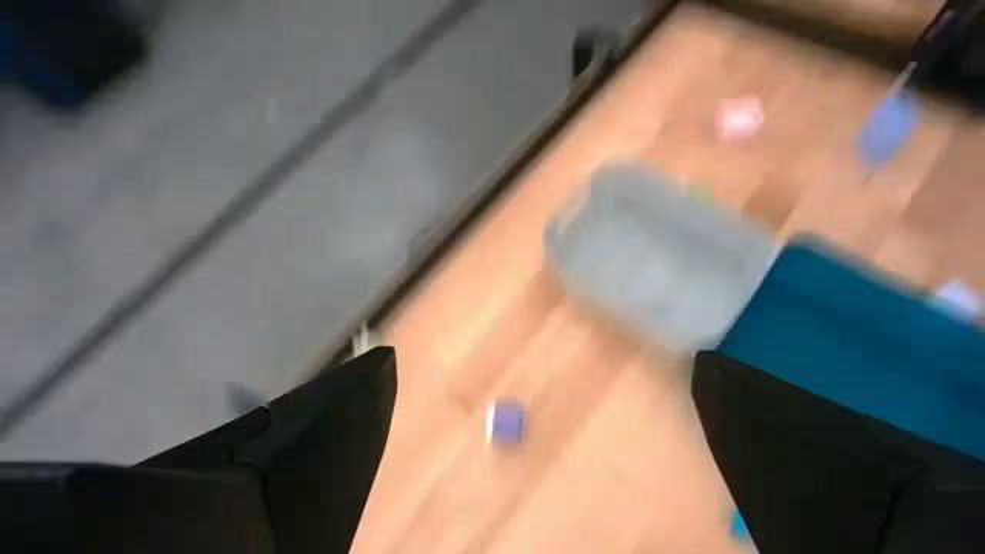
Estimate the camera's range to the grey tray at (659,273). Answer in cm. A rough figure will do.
Estimated at 55 cm.
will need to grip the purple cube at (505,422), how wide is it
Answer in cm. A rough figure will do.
Something like 4 cm.
